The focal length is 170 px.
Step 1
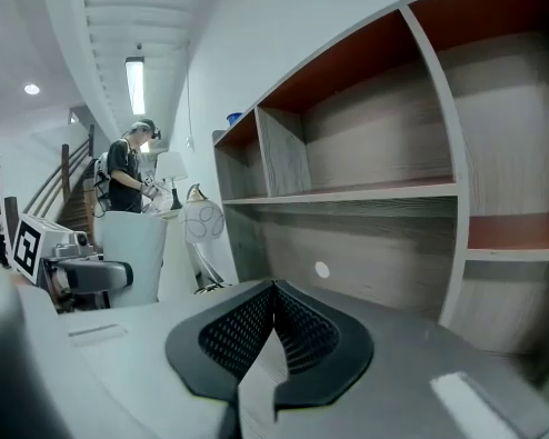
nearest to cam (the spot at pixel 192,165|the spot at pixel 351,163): spot at pixel 351,163
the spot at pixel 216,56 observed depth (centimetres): 68.4
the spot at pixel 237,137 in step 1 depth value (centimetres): 49.7
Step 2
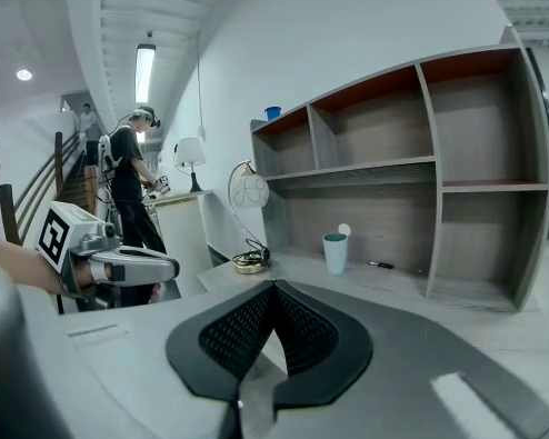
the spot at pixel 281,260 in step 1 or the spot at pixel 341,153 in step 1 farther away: spot at pixel 281,260 in step 1
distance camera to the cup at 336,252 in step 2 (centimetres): 50.6
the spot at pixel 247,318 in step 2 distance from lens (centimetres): 8.5
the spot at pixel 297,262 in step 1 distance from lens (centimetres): 54.1
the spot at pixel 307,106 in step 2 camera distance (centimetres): 43.1
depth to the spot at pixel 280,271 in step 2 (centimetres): 60.9
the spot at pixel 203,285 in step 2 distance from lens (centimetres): 56.5
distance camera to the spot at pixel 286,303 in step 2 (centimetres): 9.5
